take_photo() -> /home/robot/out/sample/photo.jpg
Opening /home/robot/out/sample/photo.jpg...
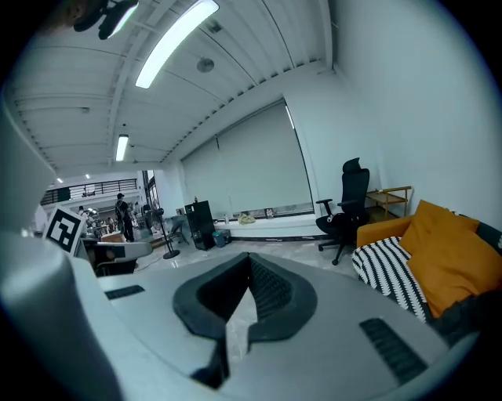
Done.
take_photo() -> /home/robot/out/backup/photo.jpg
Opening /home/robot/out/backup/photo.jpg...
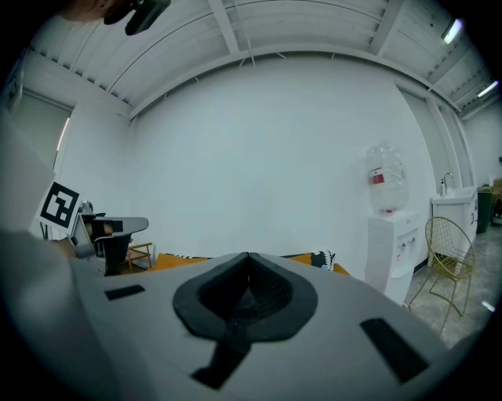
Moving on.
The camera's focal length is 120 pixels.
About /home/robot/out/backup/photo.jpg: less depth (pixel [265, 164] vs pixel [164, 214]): pixel [265, 164]
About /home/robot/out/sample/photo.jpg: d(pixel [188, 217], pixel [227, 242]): 1.02 m
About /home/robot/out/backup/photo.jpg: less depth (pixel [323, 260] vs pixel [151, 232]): pixel [323, 260]
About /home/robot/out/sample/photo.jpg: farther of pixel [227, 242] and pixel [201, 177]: pixel [201, 177]
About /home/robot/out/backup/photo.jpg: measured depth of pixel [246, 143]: 0.91 m
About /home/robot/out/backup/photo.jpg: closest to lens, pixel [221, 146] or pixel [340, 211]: pixel [340, 211]
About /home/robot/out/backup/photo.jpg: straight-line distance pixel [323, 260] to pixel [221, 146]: 1.18 m
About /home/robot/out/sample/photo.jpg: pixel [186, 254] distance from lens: 2.27 m
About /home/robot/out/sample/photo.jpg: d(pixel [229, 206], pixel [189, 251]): 1.42 m
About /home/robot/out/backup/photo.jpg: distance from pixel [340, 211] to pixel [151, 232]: 1.81 m
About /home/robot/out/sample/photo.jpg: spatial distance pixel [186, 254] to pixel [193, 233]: 0.49 m
